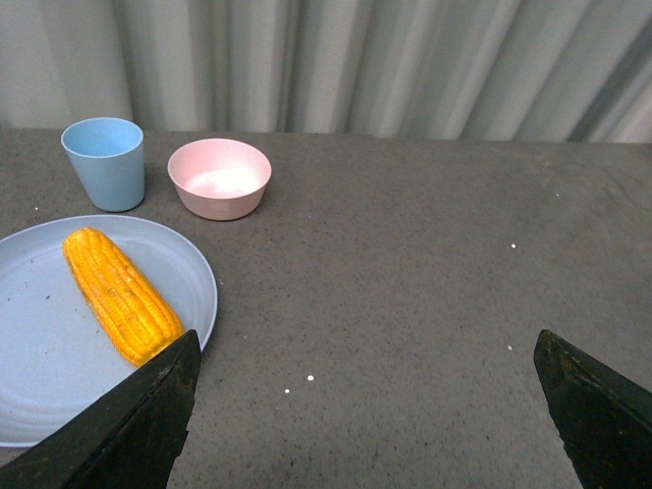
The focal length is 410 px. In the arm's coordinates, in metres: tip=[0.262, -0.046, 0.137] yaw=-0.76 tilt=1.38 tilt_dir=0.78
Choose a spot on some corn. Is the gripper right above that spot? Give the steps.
Corn: at (137, 318)
Where the gripper would land: below the image
Offset right in the image ≈ -0.131 m
Offset up in the image ≈ 0.141 m
Image right, in the arm's axes = (cos(yaw), sin(yaw)) = (cos(-0.76), sin(-0.76)) = (0.725, -0.689)
Image up, in the arm's axes = (-sin(yaw), cos(yaw)) = (0.689, 0.725)
Move = offset right × image right + offset up × image up = -0.131 × (0.725, -0.689) + 0.141 × (0.689, 0.725) = (0.002, 0.192) m
New position = tip + move = (0.262, -0.046) + (0.002, 0.192) = (0.264, 0.146) m
Length of the move = √(0.002² + 0.192²) = 0.192 m
Lined up (within 0.02 m)? 0.192 ≥ 0.02, so no
